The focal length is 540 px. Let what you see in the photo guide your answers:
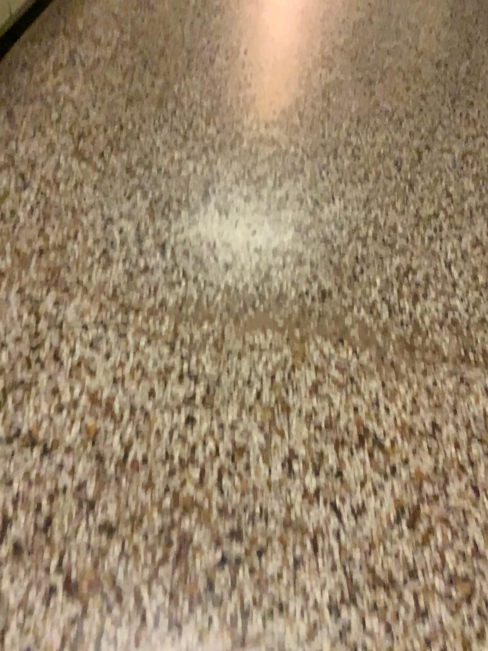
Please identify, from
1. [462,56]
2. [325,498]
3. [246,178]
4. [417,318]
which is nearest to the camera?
[325,498]

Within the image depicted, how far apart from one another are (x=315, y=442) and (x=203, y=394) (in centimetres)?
30

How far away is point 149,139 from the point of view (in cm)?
208

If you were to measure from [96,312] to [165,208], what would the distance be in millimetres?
509

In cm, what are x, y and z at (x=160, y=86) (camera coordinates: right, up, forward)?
(-36, 101, 236)

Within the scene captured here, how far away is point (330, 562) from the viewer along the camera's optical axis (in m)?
1.16

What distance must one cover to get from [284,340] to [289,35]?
2.15m

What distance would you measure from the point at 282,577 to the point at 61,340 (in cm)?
79

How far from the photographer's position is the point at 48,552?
1086 mm

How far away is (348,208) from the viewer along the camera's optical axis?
2.00m

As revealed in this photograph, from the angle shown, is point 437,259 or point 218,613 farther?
point 437,259

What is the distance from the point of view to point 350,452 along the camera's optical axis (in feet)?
4.40

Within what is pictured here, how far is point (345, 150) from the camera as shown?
7.41 feet

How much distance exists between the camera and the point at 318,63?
2773mm

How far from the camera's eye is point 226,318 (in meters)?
1.56

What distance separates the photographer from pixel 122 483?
1196mm

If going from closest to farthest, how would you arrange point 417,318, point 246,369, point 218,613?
point 218,613, point 246,369, point 417,318

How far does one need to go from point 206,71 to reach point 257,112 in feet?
1.27

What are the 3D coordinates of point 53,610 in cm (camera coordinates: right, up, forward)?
(-36, -55, 102)

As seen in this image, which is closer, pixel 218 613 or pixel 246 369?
pixel 218 613

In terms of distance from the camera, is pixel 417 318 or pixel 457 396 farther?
pixel 417 318

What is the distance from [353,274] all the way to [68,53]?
5.49 feet

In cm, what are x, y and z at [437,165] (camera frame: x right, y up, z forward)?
(82, 65, 230)
